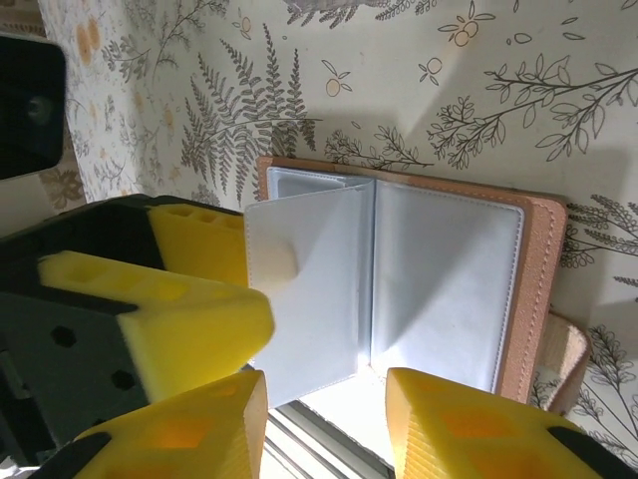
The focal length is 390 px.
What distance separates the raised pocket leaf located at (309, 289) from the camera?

The raised pocket leaf located at (309, 289) sits about 16.2 cm away.

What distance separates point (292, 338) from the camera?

Point (292, 338) sits about 16.4 cm away.

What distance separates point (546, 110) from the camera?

Point (546, 110) sits about 12.0 cm away.

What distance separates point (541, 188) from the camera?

Point (541, 188) sits about 12.7 cm away.

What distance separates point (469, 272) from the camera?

Point (469, 272) sits about 14.3 cm away.

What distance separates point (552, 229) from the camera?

Point (552, 229) sits about 12.1 cm away.

